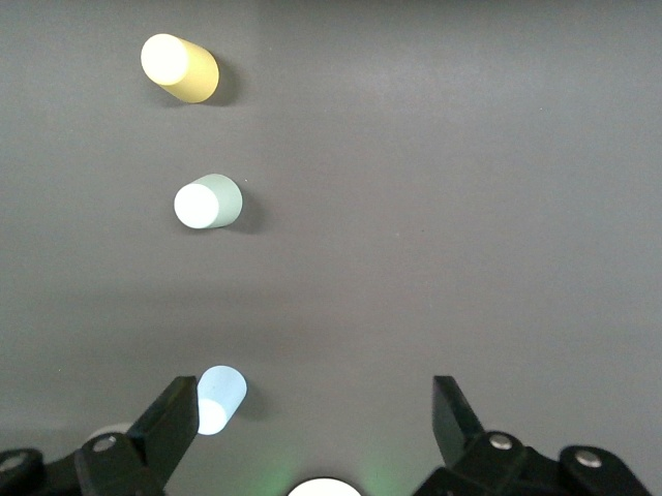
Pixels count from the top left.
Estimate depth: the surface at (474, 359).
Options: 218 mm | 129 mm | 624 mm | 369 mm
624 mm
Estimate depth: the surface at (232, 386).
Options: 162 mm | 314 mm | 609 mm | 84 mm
609 mm
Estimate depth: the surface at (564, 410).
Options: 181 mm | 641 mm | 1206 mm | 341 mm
641 mm
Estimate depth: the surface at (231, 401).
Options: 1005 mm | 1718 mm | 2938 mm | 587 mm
587 mm
